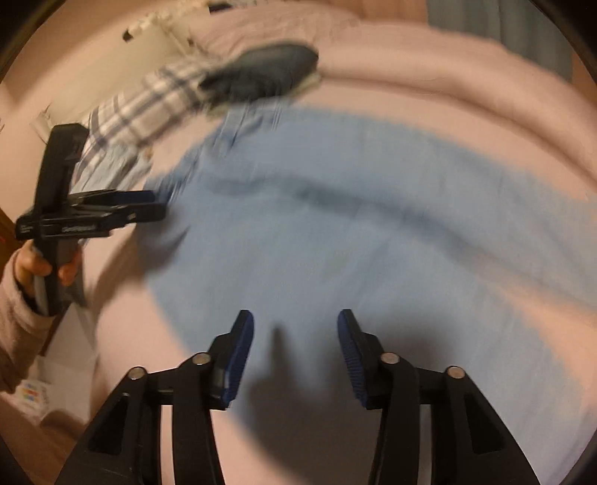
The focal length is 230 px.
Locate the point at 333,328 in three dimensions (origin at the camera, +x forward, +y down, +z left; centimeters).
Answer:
(13.7, 4.5, -2.4)

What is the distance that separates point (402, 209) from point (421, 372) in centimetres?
13.3

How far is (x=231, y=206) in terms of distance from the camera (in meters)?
0.226

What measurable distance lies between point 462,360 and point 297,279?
0.125 m

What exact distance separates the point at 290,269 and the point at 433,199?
13.1 centimetres

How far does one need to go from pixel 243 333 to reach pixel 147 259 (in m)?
0.196

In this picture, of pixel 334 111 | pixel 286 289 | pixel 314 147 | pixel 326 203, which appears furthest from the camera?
pixel 334 111

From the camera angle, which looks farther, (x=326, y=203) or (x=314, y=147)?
(x=314, y=147)

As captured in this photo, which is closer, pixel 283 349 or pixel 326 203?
pixel 283 349

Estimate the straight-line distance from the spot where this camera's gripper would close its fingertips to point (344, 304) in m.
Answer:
0.034

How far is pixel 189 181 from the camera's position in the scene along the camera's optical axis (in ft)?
0.899

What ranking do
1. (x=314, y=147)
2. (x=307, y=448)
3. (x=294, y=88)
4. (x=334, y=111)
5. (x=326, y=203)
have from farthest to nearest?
(x=294, y=88)
(x=334, y=111)
(x=314, y=147)
(x=326, y=203)
(x=307, y=448)

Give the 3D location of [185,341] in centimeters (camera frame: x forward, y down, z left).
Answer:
(15.7, 6.7, 8.7)

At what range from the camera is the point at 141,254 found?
0.767ft

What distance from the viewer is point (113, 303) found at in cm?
20.6

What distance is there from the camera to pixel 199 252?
0.667ft

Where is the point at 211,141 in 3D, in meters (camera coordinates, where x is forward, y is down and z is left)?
(0.289, -0.168, 0.122)

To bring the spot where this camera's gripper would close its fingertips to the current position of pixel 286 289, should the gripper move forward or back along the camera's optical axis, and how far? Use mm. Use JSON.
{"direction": "forward", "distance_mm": 31}

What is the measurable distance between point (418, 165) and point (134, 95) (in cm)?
76.9

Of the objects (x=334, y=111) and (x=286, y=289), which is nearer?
(x=286, y=289)

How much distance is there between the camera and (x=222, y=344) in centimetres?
8.6

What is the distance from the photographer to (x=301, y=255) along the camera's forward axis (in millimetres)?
172

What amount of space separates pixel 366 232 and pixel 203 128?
47.3cm

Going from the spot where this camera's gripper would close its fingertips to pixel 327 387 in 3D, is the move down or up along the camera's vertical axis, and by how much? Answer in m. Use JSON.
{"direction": "down", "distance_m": 0.040}

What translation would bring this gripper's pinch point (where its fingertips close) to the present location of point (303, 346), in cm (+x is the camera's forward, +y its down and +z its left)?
(0.6, 2.0, -0.4)

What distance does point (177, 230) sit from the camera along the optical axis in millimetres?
232

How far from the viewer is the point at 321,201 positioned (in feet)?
0.645
